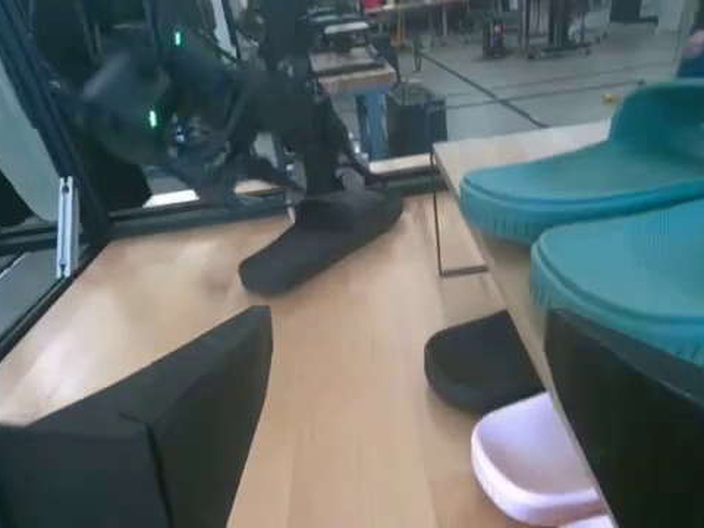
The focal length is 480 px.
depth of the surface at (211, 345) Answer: ~8.7 cm.
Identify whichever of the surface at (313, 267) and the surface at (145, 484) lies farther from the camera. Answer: The surface at (313, 267).
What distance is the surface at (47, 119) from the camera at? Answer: ~66.0 cm.
